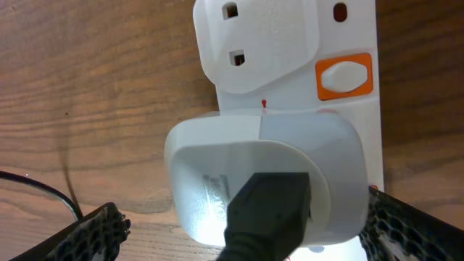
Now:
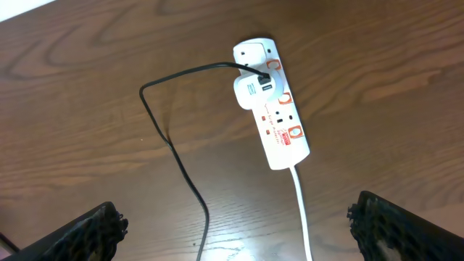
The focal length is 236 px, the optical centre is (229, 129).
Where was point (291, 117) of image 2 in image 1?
out of view
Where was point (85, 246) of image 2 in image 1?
on the gripper
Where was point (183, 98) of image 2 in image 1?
[91, 112]
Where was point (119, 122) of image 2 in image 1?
out of view
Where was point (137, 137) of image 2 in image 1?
[20, 167]
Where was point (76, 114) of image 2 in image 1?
out of view
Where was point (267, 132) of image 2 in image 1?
out of view
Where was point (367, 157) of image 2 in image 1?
out of view
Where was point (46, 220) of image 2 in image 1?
out of view
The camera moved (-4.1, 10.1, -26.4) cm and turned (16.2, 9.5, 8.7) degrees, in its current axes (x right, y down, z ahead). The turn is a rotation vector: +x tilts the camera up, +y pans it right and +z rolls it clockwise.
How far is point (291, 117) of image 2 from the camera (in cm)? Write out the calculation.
In image 1: out of view, so can't triangulate
Estimated depth ≈ 36.2 cm
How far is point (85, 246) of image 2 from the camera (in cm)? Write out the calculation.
In image 1: it moves with the camera, so can't triangulate
Estimated depth ≈ 7.4 cm
